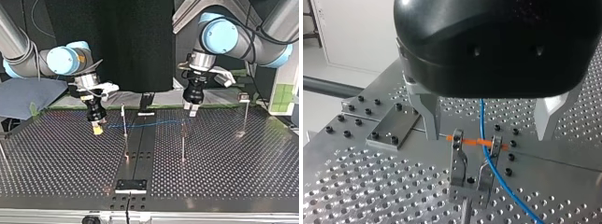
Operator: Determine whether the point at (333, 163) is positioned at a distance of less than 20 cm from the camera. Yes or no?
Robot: No.
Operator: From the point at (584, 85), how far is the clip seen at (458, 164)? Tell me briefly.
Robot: Approximately 48.4 cm.
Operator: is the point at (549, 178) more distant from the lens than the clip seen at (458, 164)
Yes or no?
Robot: Yes.
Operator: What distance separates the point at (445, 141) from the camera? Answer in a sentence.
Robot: Its depth is about 43.0 cm.
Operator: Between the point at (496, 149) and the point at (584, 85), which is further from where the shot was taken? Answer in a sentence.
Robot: The point at (584, 85) sits farther back.
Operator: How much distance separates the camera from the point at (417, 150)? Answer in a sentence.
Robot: That's 41.1 cm.
